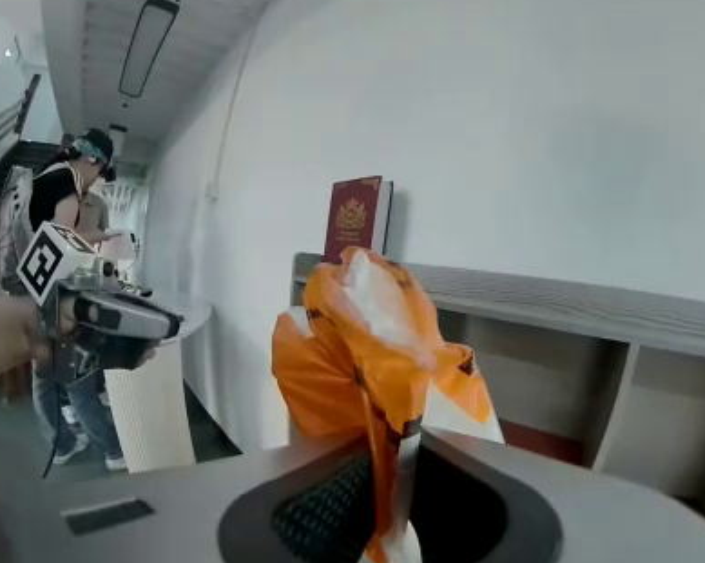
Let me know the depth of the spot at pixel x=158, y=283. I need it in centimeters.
254.0 cm.
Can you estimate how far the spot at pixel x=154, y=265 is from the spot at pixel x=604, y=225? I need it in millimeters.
3506 mm.
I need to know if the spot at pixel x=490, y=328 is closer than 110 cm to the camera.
Yep.
